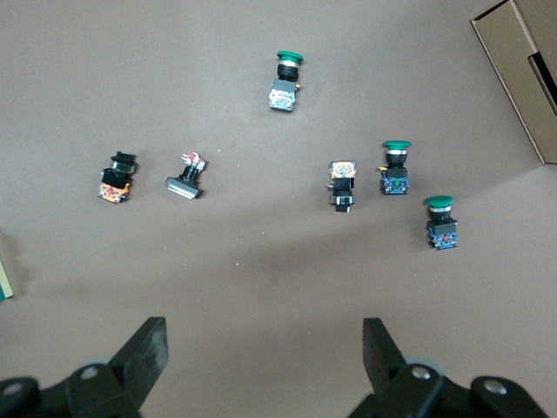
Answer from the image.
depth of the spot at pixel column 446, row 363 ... 56.9 centimeters.
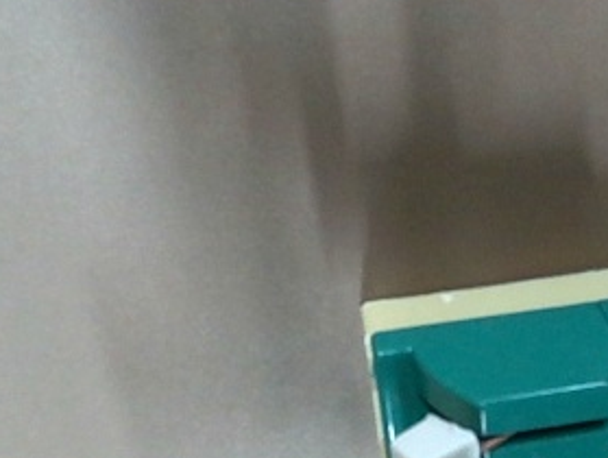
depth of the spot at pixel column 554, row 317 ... 17.8 centimeters.
